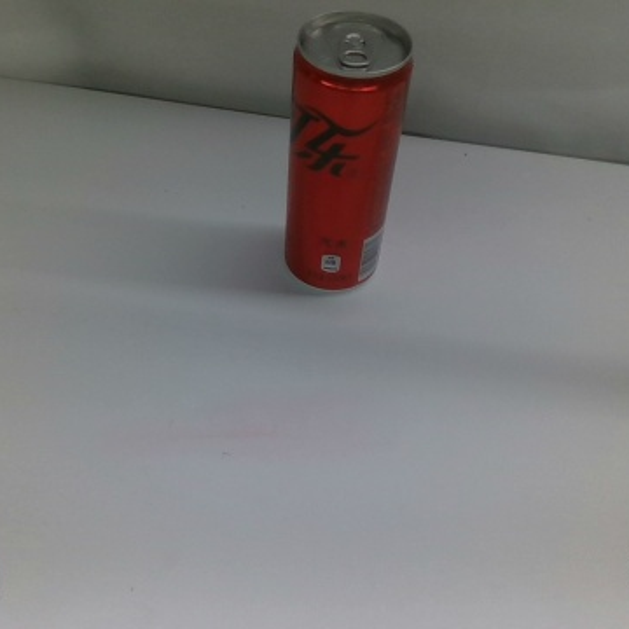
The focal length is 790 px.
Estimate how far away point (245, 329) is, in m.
0.45
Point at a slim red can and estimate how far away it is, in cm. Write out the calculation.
Pixel: (353, 44)
Endpoints: (290, 148), (395, 154)
Size in the image = √((395 - 290)² + (154 - 148)²) = 105 px
Real size ≈ 5.2 cm
Depth = focal length · real size / size in the image = 790 · 5.2 / 105 = 39.1 cm
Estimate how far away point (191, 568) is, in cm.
35.7
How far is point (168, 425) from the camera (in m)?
0.41
